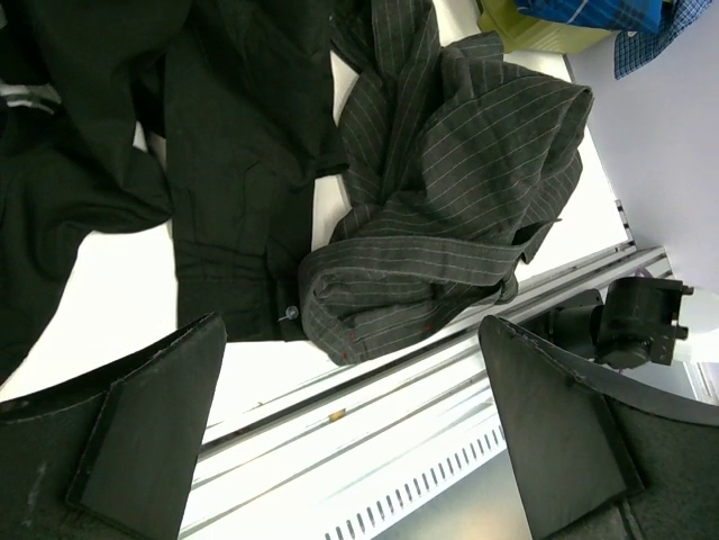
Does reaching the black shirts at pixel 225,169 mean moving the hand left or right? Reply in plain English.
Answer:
Should be left.
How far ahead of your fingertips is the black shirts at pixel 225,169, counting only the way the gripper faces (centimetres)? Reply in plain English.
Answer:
Still 20.7 cm.
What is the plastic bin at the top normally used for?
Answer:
It is used for holding or storing things.
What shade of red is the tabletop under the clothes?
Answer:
White
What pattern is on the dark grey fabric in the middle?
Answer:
Stripes
